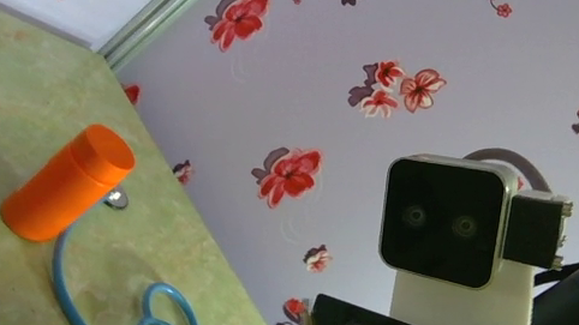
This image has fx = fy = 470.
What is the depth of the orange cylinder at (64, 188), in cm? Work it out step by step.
Physical span ≈ 11.9 cm
Opposite edges: (15, 233), (122, 137)
Span in the image = √((122 − 15)² + (233 − 137)²) = 144 px
Distance = focal length × physical span ÷ span in the image = 470 × 11.9 ÷ 144 = 38.8 cm
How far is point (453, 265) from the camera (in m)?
0.164
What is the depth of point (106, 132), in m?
0.409
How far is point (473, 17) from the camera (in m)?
0.693
